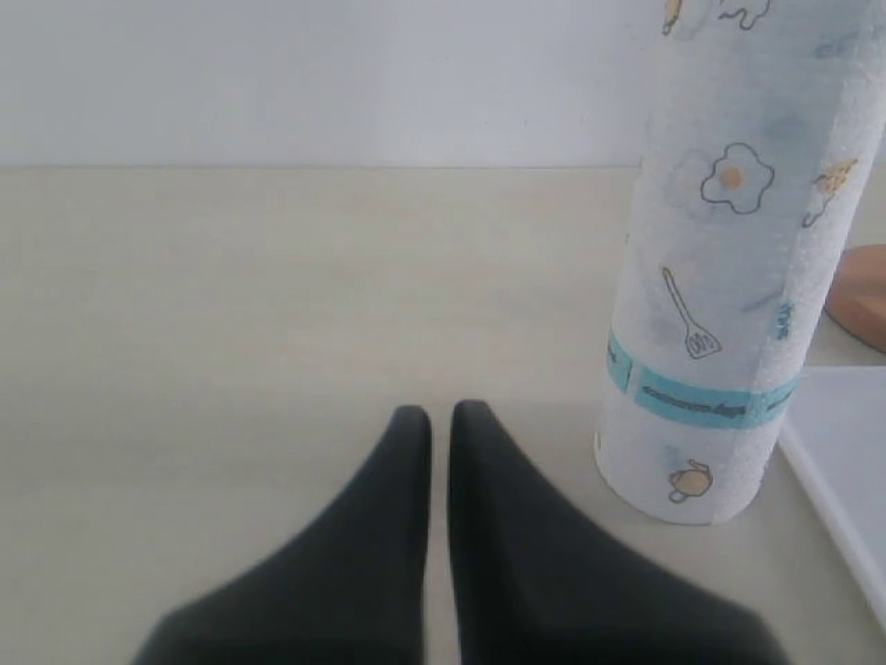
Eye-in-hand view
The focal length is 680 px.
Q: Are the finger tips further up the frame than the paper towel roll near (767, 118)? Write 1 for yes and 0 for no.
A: 0
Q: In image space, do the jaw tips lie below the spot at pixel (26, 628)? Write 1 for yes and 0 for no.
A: 0
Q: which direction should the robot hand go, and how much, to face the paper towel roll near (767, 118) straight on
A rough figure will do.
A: Right: 10 cm / up: 5 cm
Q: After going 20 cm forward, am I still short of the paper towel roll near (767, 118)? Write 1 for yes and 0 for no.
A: 0
